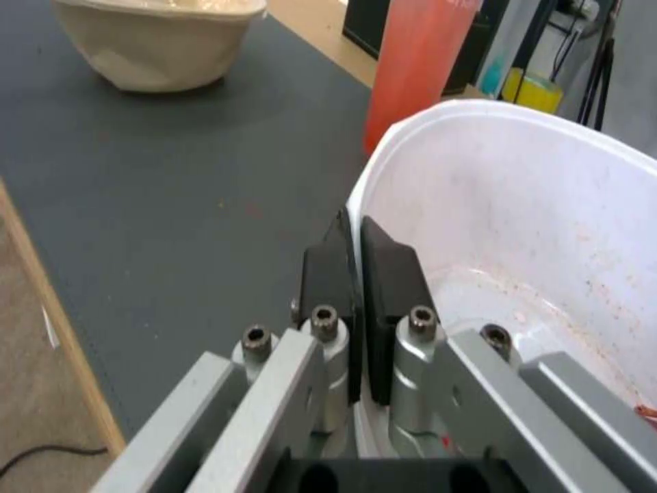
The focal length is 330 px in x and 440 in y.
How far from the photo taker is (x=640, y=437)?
0.189 ft

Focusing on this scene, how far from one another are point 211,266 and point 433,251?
0.496ft

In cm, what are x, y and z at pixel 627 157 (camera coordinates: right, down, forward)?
(17.2, -3.8, 19.1)

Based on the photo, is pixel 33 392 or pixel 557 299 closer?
pixel 557 299

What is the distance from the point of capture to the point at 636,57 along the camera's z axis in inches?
73.42

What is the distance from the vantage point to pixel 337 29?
612 millimetres

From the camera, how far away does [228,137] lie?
308mm

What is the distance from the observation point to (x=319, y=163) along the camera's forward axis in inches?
12.68

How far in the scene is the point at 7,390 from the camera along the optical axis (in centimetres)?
83.0

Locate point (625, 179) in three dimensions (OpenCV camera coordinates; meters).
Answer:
(0.172, -0.029, 0.192)

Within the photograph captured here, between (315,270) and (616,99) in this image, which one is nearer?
(315,270)

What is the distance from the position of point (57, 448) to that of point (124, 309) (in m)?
0.892

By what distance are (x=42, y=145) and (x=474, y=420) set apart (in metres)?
0.306

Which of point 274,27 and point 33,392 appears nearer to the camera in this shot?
point 274,27

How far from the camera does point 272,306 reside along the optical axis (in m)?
0.214

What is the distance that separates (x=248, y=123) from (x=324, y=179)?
0.300ft

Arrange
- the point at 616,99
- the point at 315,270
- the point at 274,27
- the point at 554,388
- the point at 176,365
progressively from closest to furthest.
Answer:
the point at 554,388 < the point at 315,270 < the point at 176,365 < the point at 274,27 < the point at 616,99

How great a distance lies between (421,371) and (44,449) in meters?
1.059

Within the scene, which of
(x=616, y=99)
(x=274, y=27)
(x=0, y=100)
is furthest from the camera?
(x=616, y=99)

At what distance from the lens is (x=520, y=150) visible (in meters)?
0.216

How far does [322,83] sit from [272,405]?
0.416m

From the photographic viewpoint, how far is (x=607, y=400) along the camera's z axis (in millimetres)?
65

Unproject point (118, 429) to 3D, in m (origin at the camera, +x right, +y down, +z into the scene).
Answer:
(-0.093, 0.060, 0.144)
